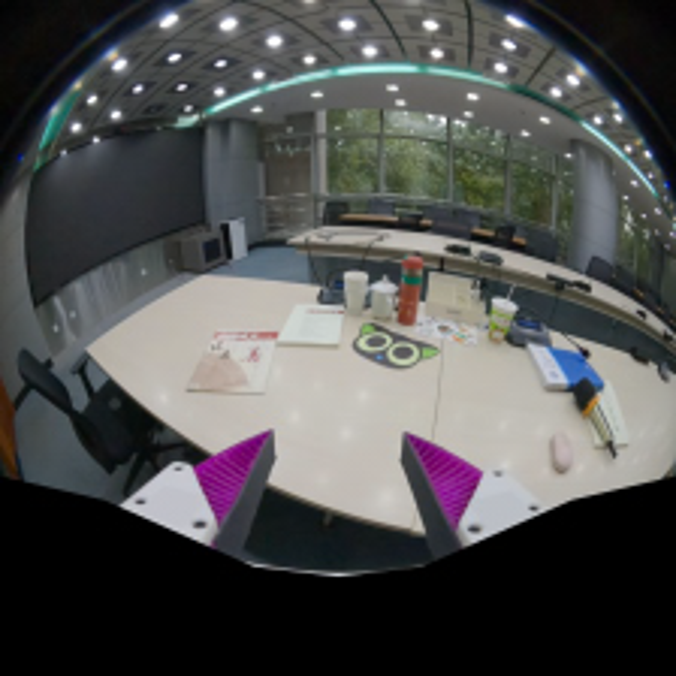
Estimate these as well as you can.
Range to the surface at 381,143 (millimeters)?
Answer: 4176
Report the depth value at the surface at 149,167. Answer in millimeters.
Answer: 2494
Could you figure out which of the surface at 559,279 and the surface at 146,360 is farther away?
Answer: surface at 559,279
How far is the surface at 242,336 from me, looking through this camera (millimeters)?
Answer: 787
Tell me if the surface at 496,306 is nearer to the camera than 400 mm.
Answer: No.
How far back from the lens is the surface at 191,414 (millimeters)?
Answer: 510
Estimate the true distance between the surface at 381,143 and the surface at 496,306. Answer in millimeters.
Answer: 5154
